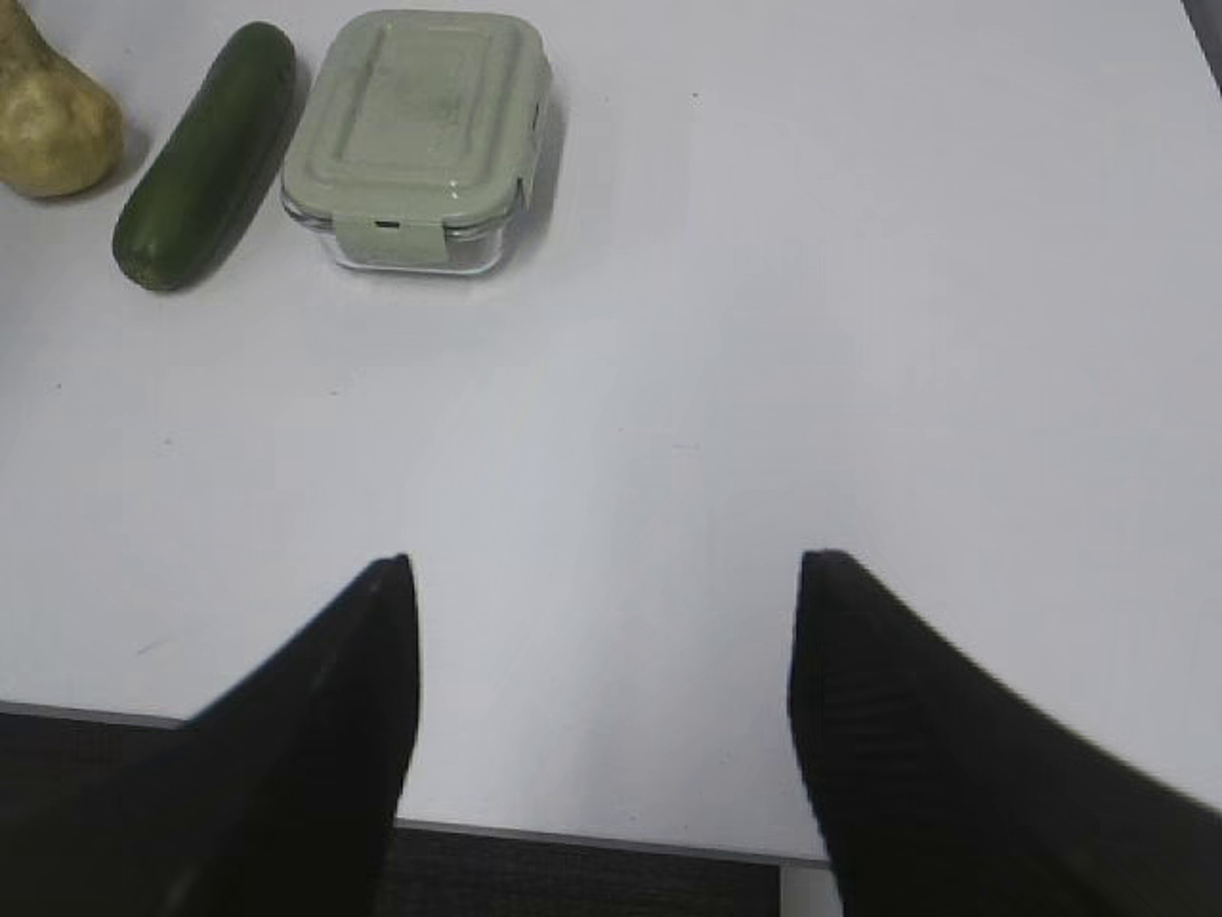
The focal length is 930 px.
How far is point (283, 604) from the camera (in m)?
0.34
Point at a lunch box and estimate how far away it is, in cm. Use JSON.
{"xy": [422, 140], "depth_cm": 39.5}
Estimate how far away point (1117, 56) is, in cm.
52.0
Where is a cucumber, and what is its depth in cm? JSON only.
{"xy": [207, 155], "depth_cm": 42.4}
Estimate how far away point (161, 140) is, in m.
0.48
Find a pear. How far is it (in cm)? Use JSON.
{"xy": [48, 115], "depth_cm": 42.9}
